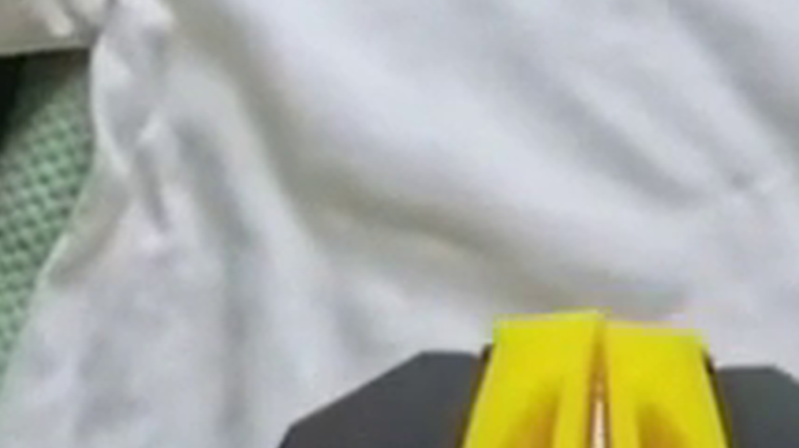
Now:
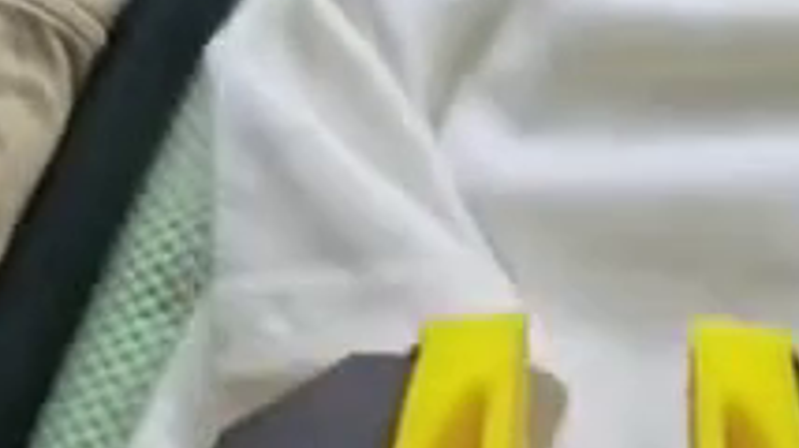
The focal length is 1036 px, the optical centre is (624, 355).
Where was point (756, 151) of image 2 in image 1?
out of view
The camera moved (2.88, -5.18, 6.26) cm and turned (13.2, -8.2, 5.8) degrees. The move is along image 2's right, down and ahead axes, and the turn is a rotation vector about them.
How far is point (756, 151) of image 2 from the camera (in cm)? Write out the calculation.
Match in image 1: out of view, so can't triangulate
Depth by eye ≈ 22.6 cm
